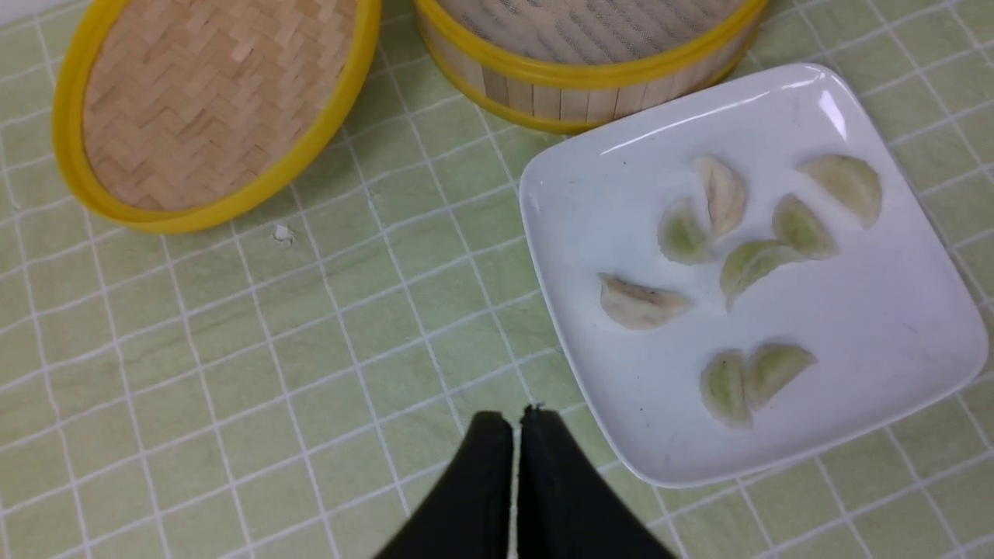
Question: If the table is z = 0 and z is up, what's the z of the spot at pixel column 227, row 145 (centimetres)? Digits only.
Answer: 3.2

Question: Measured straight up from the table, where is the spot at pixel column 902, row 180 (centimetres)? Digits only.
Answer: 2.0

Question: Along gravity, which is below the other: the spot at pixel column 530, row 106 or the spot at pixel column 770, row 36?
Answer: spot at pixel column 770, row 36

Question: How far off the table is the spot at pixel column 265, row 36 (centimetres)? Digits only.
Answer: 2.9

